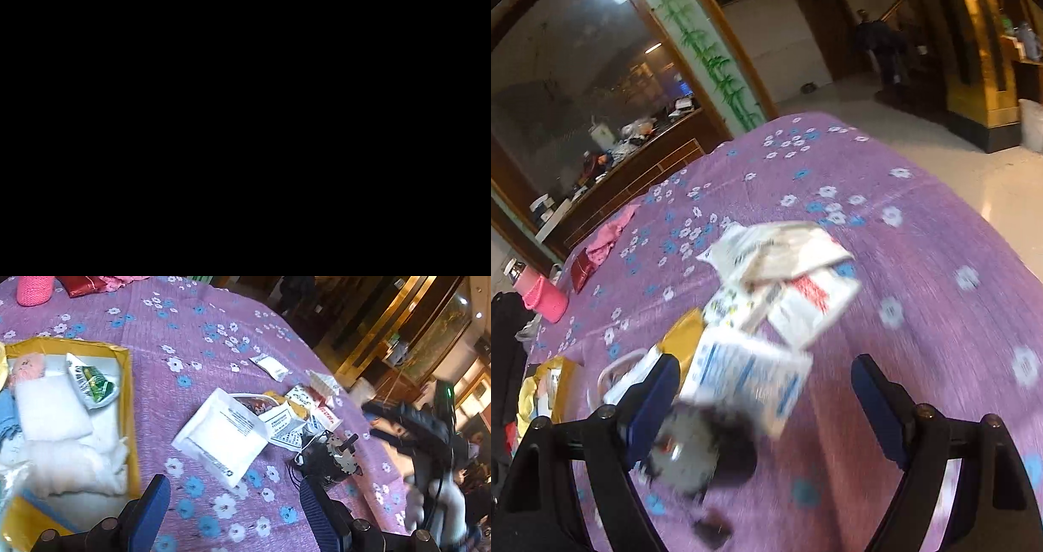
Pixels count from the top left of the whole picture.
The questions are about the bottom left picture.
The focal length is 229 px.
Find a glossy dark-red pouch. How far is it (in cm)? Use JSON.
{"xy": [77, 281], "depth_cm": 31.8}
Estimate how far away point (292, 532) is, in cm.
21.8
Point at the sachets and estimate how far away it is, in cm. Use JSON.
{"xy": [224, 436], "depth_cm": 23.0}
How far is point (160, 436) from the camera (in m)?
0.224
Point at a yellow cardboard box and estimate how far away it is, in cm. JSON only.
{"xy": [125, 369], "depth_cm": 21.6}
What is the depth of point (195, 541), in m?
0.169
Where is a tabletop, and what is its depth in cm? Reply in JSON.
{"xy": [202, 339], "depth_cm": 40.4}
